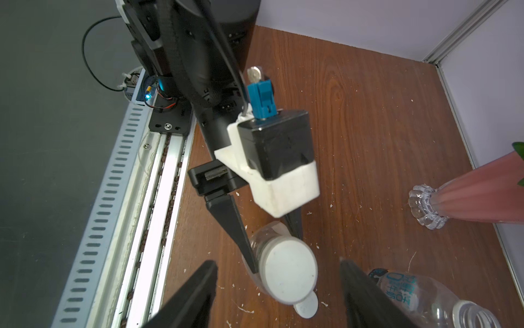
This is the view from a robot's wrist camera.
A laser rangefinder at the camera fires one pulse that strikes both the white cap at 288,262 and the squarish bottle at 434,308. Does the reflection off the white cap at 288,262 come back earlier?
Answer: yes
For someone standing in front of the camera and facing it, is the squarish bottle at 434,308 to their right or left?
Answer: left
After an up-down flip of the picture, where would the white cap at 288,262 sit relative to the squarish bottle at 434,308: left or right?
Answer: left
If both were the same real size, which would look bigger in the photo: the white cap at 288,262 or the squarish bottle at 434,308?
Answer: the white cap
